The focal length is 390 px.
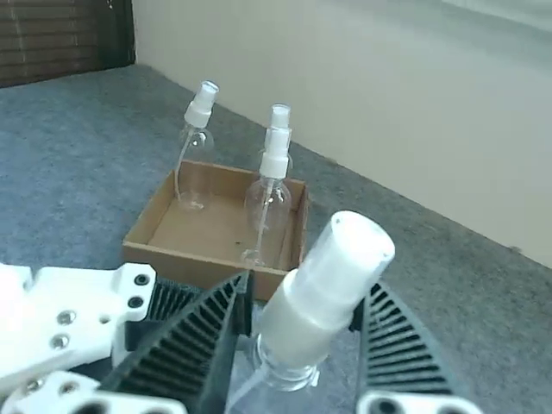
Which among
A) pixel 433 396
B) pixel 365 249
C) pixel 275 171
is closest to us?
pixel 433 396

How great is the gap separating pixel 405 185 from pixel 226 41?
0.36 m

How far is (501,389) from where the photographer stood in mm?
326

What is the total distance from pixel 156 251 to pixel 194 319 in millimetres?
246

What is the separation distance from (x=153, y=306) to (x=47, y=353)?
41 millimetres

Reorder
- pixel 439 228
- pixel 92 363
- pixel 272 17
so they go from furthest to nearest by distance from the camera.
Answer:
pixel 272 17 > pixel 439 228 > pixel 92 363

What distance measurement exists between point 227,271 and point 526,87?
0.36 metres

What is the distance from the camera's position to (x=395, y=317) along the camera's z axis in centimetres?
9.7

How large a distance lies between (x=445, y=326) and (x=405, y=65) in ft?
0.99

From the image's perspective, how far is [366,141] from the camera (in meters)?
0.54

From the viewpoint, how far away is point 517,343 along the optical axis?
0.37 meters

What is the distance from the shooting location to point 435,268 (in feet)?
1.41

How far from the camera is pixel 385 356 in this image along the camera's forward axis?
8.6 cm

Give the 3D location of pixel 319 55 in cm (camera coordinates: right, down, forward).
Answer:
(4.6, -20.7, 53.2)

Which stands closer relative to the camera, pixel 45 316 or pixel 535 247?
pixel 45 316

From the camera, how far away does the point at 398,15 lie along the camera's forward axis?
452 millimetres

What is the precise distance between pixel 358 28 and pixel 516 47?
180mm

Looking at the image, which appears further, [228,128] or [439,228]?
[228,128]

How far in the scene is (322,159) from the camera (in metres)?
0.57

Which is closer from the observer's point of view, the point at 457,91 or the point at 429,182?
the point at 457,91

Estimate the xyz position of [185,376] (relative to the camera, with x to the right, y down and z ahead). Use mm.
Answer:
(-21, 36, 83)

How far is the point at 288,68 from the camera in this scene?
0.57 meters

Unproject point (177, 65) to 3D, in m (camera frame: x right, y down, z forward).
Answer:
(-0.196, -0.257, 0.704)
